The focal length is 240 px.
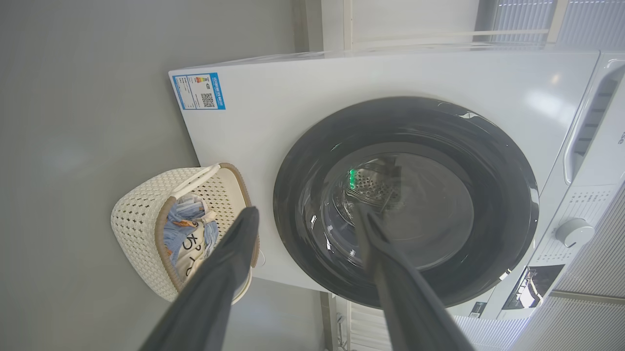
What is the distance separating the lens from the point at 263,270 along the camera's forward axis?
67.3cm

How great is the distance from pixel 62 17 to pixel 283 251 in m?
0.58

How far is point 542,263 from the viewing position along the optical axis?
43.8cm

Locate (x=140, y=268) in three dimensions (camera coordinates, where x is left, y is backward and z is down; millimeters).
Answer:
(274, -380, 160)

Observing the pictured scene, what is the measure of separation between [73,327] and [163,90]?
40.9 cm

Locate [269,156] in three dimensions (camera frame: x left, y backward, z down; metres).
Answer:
(0.080, -0.471, -0.026)

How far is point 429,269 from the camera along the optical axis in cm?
50.0

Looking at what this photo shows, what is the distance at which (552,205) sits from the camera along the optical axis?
0.38 m

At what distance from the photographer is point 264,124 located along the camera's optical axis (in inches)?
17.22

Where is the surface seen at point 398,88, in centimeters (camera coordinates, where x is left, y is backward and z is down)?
(-13.0, -35.4, -12.1)

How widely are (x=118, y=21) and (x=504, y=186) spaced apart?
2.190 feet

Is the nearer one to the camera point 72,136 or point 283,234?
point 72,136

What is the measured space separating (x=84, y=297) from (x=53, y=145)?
228 mm

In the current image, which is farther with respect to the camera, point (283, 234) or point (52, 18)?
point (283, 234)

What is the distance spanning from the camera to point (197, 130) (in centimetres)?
48.2

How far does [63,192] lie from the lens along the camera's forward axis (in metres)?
0.31

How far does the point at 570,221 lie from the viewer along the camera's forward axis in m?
0.38

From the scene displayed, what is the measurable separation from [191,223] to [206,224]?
0.132 feet

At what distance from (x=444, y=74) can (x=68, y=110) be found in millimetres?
519

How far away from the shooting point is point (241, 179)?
508mm
